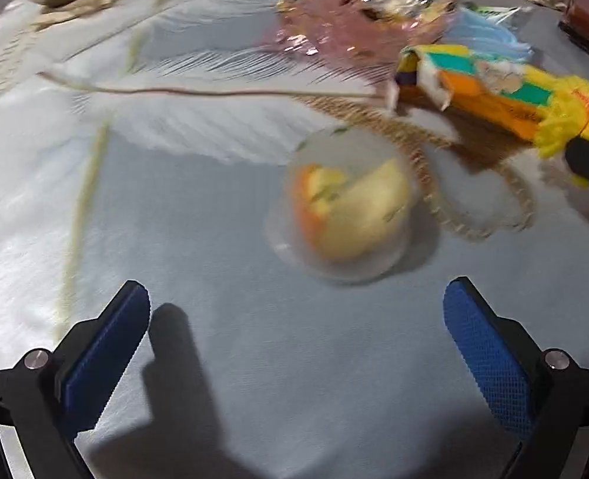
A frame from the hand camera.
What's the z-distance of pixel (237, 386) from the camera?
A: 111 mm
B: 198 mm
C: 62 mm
A

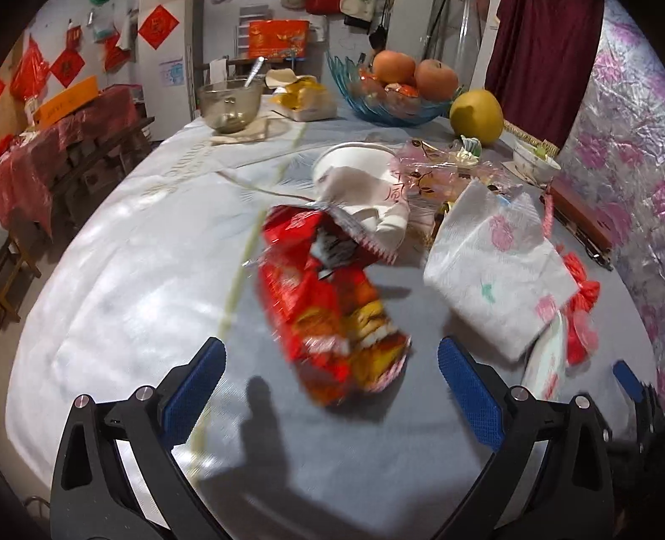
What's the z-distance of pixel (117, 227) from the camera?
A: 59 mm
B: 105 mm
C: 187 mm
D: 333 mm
C

